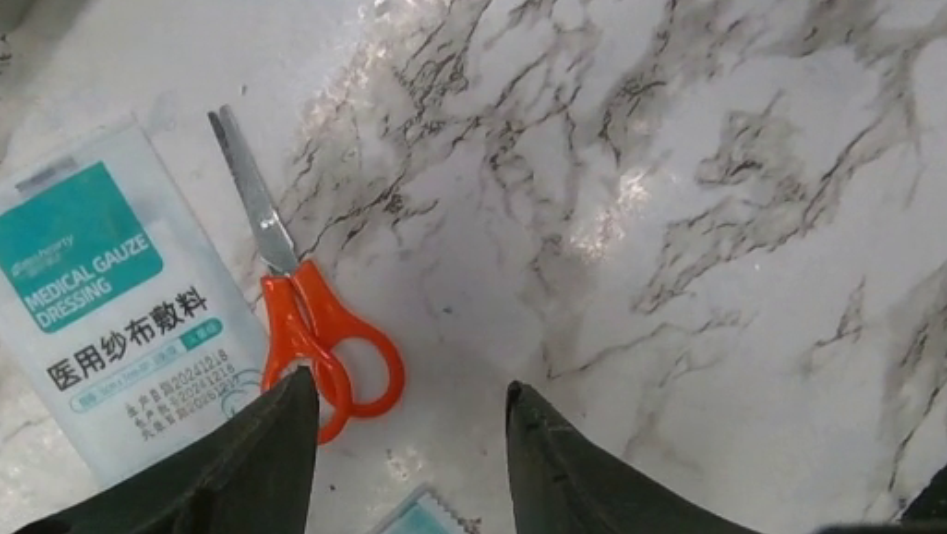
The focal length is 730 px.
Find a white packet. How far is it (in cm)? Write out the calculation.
Position in the image: (85, 259)
Edge pixels: (18, 357), (207, 242)
Size in pixels = √((207 − 18)² + (357 − 242)²) = 221 px
True size ≈ 5.7 cm
Distance = focal length × true size ÷ size in pixels = 730 × 5.7 ÷ 221 = 18.8 cm
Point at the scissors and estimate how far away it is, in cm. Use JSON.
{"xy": [311, 320], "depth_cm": 19.6}
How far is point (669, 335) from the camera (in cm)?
21.3
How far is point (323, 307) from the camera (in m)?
0.196
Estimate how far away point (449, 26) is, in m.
0.194
